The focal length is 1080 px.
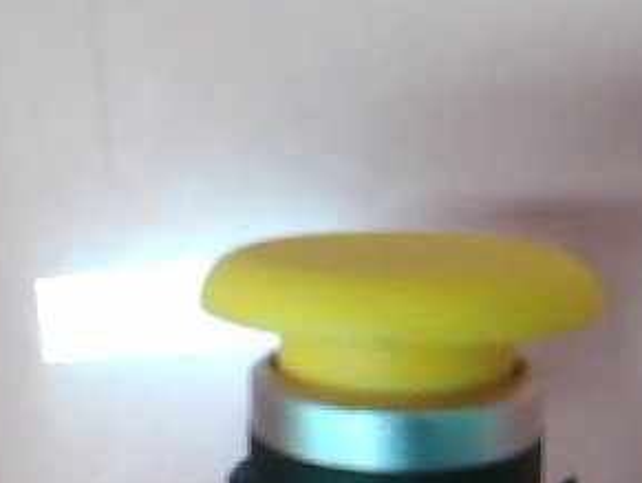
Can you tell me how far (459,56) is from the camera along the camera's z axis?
182mm

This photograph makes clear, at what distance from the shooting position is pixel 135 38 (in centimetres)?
18.9

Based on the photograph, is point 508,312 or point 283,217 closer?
point 508,312

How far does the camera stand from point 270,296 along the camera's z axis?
0.10 metres

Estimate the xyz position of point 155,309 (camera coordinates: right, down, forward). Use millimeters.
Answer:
(-29, 12, 189)

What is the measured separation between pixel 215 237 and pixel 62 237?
1.06 inches

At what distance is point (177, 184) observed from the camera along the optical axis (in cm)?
18.9

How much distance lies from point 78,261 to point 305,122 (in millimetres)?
47

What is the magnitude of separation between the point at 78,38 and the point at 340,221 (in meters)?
0.06

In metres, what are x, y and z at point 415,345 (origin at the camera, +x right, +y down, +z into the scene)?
(0.008, 0.009, 0.096)

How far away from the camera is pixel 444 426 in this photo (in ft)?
0.32

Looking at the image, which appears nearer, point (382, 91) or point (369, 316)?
point (369, 316)

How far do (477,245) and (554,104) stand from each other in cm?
7.3

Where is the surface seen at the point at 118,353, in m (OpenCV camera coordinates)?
(-0.036, 0.020, 0.190)

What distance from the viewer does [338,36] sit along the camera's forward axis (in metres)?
0.18

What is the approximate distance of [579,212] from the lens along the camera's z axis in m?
0.18

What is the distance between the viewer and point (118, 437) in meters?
0.19

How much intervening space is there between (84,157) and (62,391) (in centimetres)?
4.1

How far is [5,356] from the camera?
0.634ft
